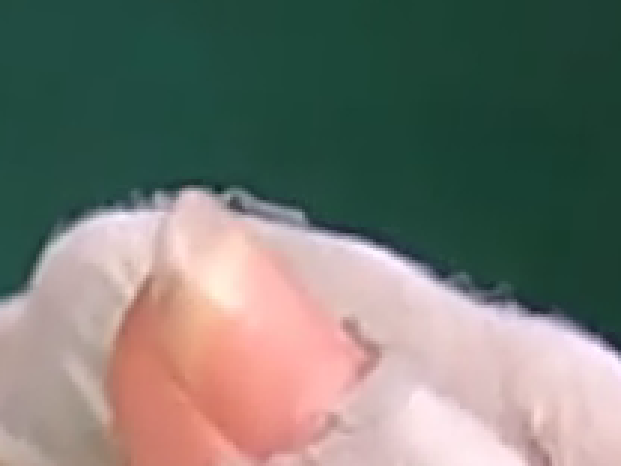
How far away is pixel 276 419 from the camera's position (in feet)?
0.453

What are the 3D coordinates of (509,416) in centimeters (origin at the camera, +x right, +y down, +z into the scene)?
(1.7, 1.6, 16.6)

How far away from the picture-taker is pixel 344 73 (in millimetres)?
278

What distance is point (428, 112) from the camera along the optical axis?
0.911 feet

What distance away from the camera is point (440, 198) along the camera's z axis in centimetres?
27.7

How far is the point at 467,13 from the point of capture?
0.910 ft

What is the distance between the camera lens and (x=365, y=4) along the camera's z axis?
27.8cm

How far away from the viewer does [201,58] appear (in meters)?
0.280

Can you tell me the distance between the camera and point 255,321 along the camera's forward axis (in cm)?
13.8

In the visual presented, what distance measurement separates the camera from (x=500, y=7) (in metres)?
0.277

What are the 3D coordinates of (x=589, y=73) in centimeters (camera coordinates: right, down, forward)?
(4.0, -2.3, 27.7)
